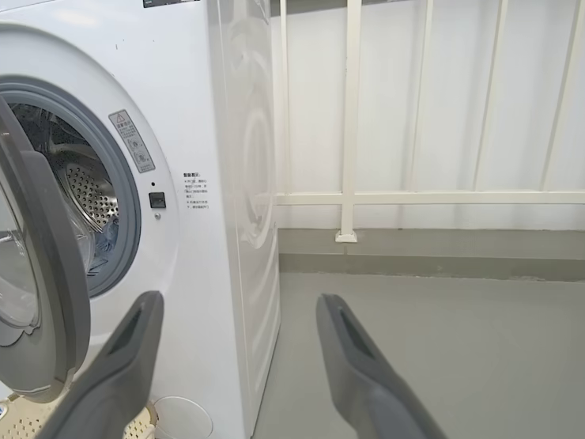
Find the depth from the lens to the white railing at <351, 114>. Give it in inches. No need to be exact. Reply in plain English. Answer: About 46 inches from the camera.
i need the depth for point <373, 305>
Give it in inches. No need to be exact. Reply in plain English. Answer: I'd estimate 44 inches.
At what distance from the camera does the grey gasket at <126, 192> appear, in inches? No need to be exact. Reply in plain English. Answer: Somewhere near 19 inches.
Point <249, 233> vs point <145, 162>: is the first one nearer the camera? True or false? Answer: false
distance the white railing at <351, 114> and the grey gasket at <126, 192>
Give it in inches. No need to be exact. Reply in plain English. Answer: ~33 inches
